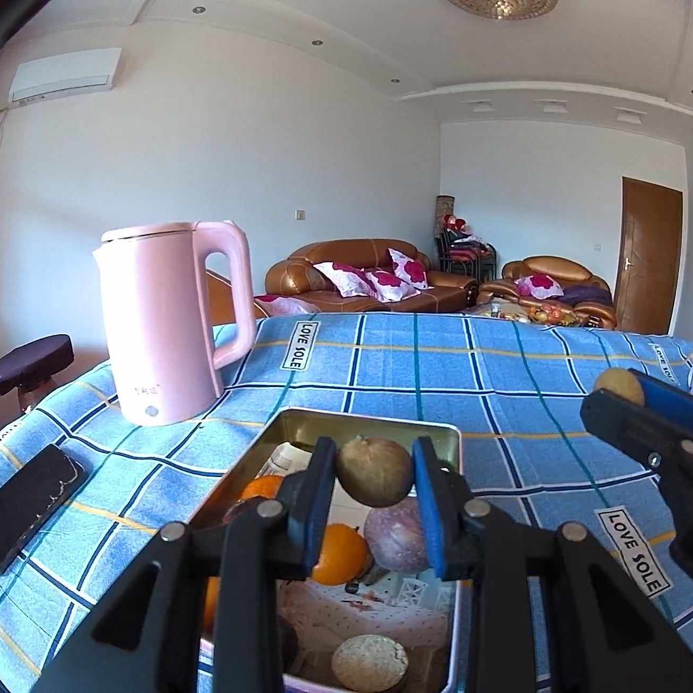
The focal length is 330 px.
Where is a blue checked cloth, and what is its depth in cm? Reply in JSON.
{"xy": [511, 383], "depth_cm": 38.2}
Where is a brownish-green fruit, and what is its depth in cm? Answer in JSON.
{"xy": [375, 470], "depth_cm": 10.6}
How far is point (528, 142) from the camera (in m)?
3.202
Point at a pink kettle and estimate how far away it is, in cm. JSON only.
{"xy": [164, 359], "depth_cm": 29.2}
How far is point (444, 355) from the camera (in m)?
0.423
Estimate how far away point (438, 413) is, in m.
0.340
